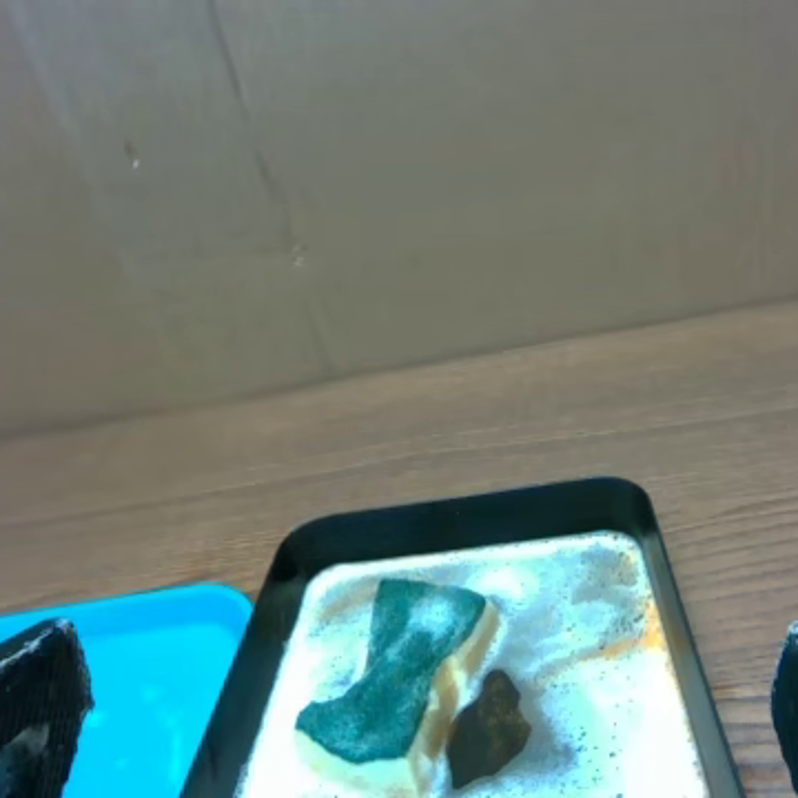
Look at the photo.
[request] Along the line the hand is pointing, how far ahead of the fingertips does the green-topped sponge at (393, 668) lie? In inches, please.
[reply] 5.7
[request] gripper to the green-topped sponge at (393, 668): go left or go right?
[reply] left
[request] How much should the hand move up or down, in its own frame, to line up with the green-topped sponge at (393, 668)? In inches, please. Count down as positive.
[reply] 5.8
